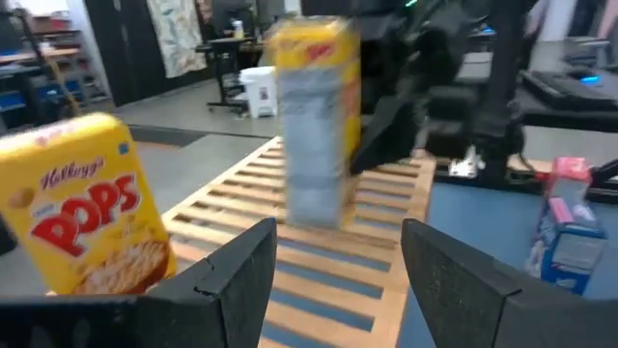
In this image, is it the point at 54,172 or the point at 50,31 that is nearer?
the point at 54,172

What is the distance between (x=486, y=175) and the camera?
65.0 centimetres

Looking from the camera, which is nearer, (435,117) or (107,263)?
(107,263)

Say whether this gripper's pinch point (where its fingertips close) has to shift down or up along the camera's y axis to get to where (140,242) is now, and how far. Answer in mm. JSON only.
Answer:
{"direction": "down", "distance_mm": 27}

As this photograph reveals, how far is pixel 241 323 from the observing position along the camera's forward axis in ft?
0.236

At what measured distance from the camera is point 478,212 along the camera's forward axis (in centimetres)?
58.0

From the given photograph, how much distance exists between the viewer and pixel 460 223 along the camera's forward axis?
554 millimetres

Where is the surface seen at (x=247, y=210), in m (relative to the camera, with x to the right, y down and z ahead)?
(-0.066, 0.034, 0.325)

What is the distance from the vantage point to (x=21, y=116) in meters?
3.454

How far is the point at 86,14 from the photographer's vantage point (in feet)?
14.109

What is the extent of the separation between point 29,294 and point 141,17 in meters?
4.647

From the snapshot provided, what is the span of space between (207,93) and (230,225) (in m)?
5.703

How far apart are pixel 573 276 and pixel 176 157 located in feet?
10.665

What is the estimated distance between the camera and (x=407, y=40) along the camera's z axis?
27.0 cm

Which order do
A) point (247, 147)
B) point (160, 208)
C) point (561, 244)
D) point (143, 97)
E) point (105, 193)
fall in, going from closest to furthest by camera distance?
point (105, 193)
point (561, 244)
point (160, 208)
point (247, 147)
point (143, 97)

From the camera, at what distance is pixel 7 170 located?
0.157 metres

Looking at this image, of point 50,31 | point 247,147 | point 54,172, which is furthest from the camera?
point 50,31

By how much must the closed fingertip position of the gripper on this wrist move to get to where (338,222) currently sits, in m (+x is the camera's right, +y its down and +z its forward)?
(0.007, 0.011, 0.094)

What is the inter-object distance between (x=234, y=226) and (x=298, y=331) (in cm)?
13.5

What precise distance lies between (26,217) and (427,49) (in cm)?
33.4

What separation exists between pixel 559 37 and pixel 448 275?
580.0 centimetres

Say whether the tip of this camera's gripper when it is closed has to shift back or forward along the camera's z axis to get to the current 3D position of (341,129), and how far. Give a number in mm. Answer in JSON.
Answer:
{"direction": "forward", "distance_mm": 72}

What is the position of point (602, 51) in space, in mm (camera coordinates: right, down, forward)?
(3469, -1495, 3709)

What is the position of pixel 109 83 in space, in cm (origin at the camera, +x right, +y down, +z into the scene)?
(-309.8, -143.0, 475.2)

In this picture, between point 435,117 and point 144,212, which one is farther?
point 435,117

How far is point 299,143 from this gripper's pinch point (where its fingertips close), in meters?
0.088

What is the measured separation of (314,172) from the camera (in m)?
0.190
